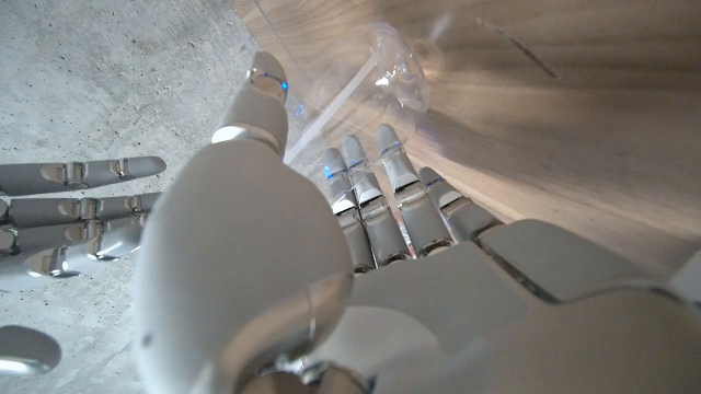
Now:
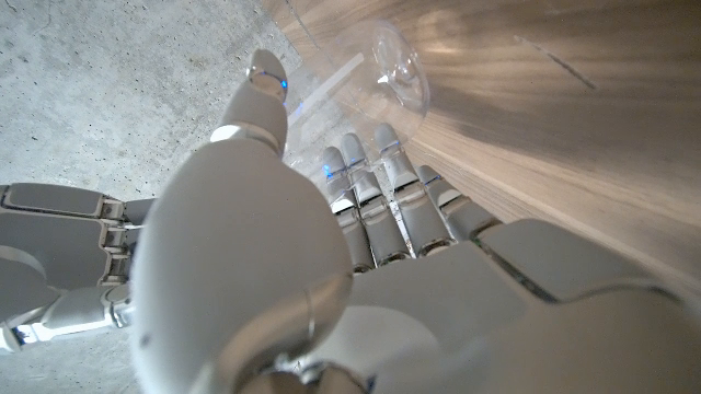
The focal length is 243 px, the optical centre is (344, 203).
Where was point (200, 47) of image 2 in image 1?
[146, 28]
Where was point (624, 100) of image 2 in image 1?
[584, 89]
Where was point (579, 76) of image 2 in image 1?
[541, 63]
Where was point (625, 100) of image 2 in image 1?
[585, 89]
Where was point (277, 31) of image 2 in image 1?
[237, 20]
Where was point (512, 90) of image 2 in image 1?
[473, 81]
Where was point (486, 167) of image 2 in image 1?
[447, 168]
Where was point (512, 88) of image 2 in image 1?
[473, 79]
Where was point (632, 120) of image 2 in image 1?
[590, 112]
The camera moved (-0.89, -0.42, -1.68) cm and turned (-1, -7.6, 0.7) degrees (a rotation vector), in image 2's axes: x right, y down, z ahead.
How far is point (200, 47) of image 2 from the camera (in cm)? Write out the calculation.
Same point in image 1: (146, 28)
Lens distortion: small, but non-square pixels can throw off triangulation
Depth by eye ≈ 52.6 cm
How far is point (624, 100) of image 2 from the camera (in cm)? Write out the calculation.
Same point in image 1: (584, 89)
Lens distortion: small, but non-square pixels can throw off triangulation
Depth by eye ≈ 9.0 cm
